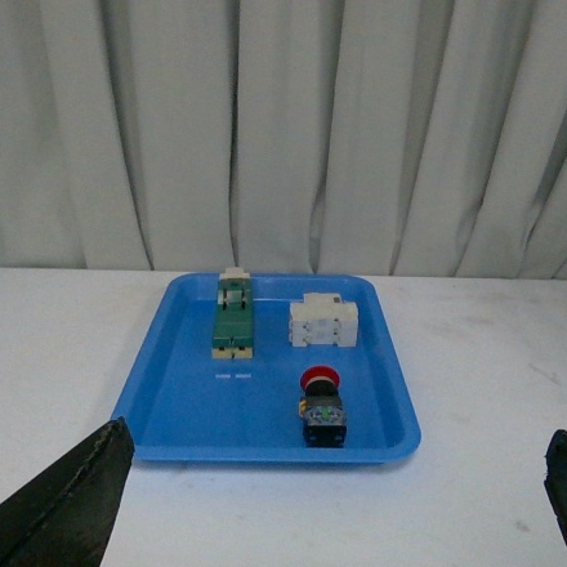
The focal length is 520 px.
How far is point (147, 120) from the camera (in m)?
0.612
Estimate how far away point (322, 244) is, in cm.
70.8
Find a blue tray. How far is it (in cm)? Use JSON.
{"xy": [191, 406], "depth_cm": 49.5}
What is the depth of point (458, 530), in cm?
38.2
